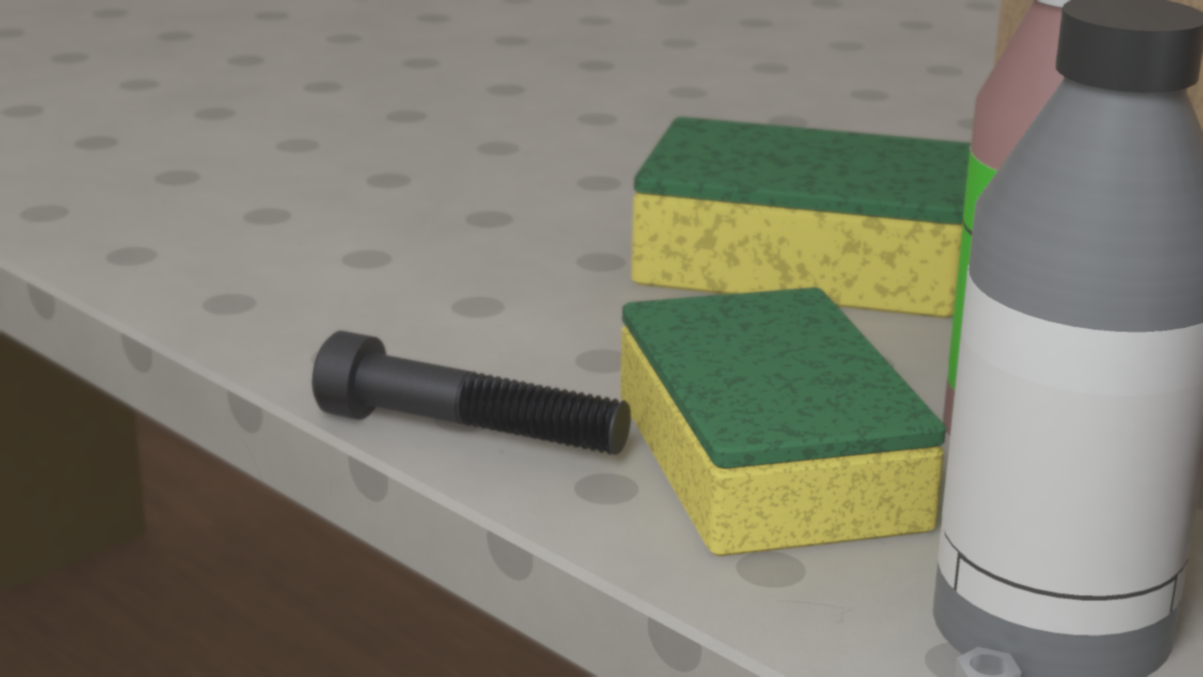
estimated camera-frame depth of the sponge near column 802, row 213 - 62.6 cm
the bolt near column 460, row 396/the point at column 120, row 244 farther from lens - the point at column 120, row 244
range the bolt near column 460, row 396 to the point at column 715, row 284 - 13.9 cm
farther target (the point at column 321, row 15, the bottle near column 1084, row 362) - the point at column 321, row 15
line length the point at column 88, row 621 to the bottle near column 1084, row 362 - 191.7 cm
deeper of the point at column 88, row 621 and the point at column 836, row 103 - the point at column 88, row 621
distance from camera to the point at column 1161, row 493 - 41.8 cm
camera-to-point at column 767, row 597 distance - 47.0 cm
